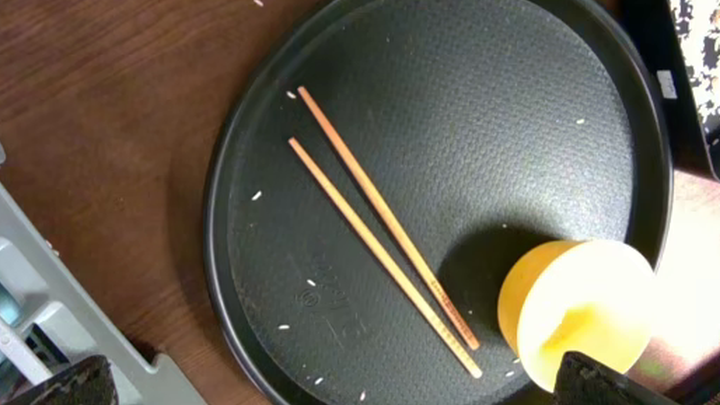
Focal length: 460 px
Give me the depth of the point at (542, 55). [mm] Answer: approximately 342 mm
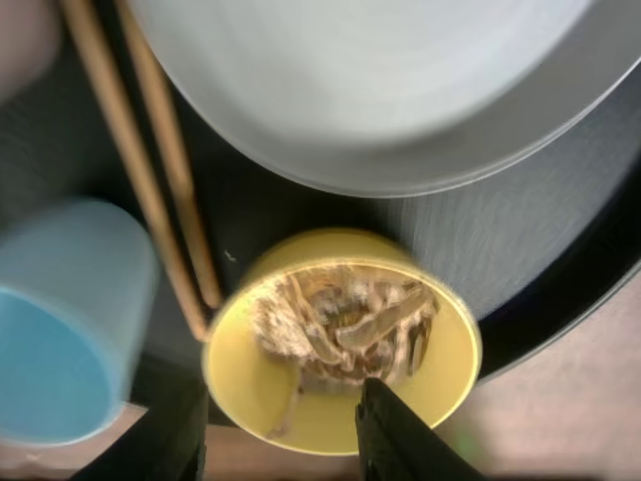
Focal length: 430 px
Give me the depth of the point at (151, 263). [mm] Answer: approximately 201 mm
